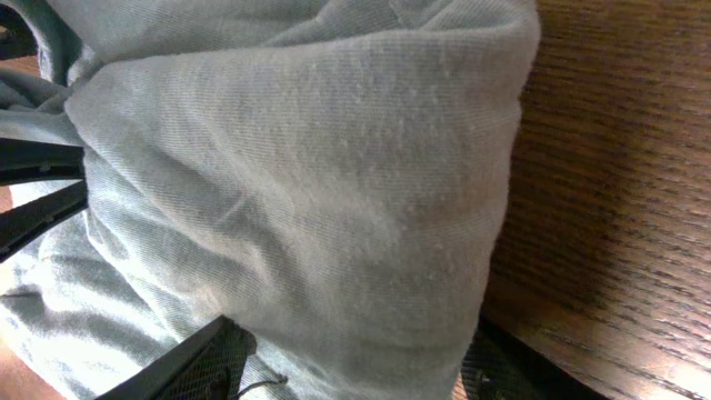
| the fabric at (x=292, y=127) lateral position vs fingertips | left by 1.3 cm |
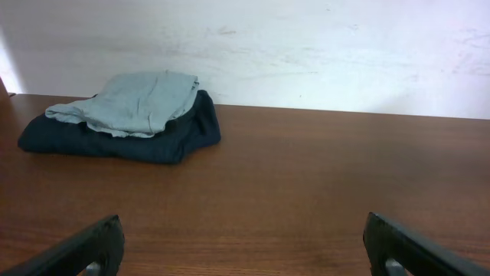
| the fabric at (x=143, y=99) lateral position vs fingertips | left by 17.7 cm |
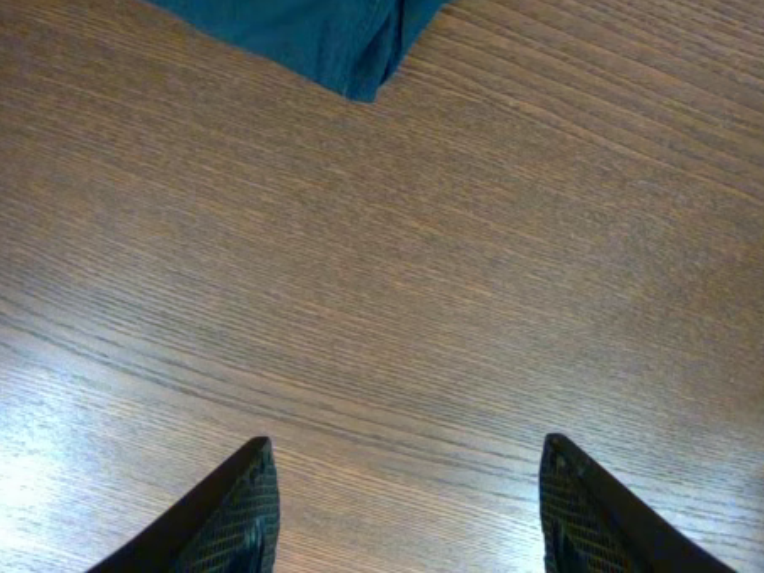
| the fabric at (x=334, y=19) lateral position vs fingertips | left by 2.6 cm |
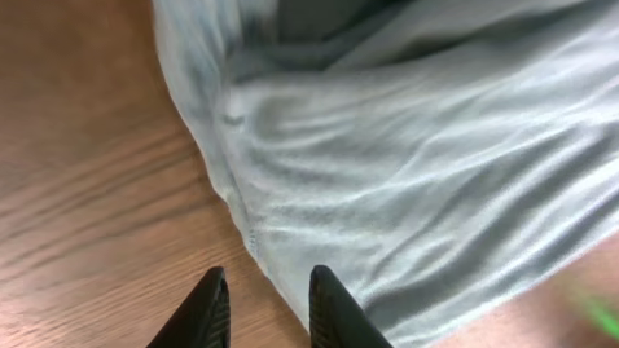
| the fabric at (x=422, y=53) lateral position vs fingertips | right by 4.2 cm |
